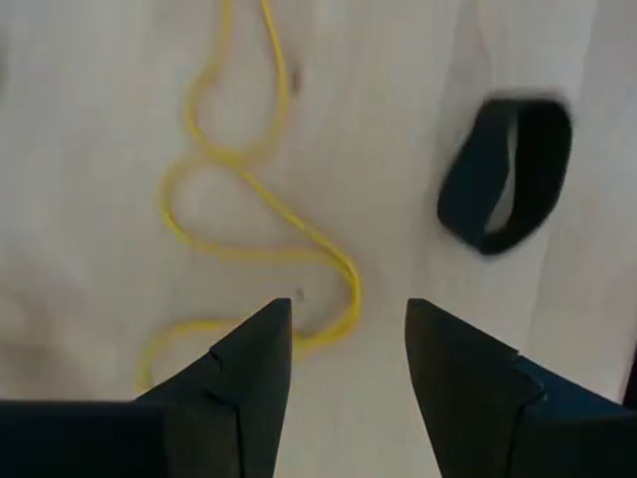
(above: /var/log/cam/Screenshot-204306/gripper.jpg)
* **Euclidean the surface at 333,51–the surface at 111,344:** 119 millimeters
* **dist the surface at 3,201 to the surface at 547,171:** 168 millimeters
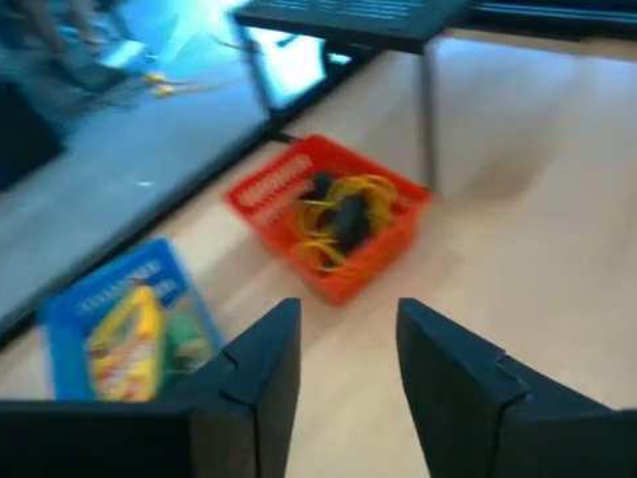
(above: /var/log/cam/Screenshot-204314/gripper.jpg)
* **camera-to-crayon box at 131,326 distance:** 334 millimeters
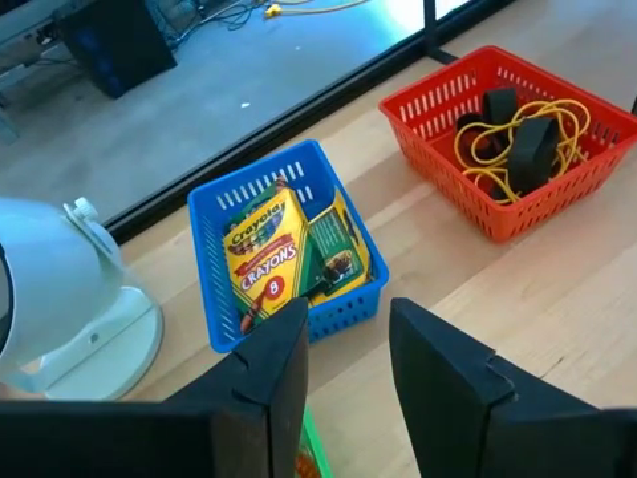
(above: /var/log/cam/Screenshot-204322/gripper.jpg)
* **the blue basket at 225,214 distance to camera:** 361 millimeters
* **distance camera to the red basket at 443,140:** 387 millimeters
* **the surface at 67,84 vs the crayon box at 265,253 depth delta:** 2503 millimeters
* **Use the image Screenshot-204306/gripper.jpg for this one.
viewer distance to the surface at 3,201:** 129 millimeters
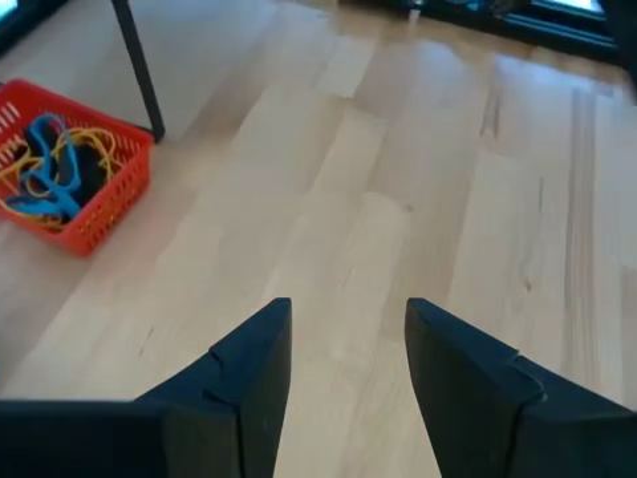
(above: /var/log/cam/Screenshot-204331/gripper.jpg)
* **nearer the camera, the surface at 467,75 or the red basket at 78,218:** The red basket at 78,218
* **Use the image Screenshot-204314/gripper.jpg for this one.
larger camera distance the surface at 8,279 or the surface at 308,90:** The surface at 8,279
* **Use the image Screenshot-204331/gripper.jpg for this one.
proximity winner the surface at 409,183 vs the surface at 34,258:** The surface at 34,258
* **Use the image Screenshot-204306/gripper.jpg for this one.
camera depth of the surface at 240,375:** 66 millimeters
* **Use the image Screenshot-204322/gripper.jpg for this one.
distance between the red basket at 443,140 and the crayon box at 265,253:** 194 millimeters
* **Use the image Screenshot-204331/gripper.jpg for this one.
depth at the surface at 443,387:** 82 millimeters
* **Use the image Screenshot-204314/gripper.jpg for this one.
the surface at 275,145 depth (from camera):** 525 millimeters
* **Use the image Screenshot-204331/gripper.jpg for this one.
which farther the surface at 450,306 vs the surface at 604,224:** The surface at 604,224
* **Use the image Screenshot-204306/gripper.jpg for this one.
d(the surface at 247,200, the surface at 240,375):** 82 millimeters
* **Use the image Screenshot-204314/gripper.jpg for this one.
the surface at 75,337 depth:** 347 millimeters
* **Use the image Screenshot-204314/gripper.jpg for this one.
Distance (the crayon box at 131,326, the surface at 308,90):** 364 millimeters
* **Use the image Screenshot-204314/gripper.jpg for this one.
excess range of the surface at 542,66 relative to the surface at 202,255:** 79 millimeters
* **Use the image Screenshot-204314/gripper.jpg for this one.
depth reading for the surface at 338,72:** 574 millimeters
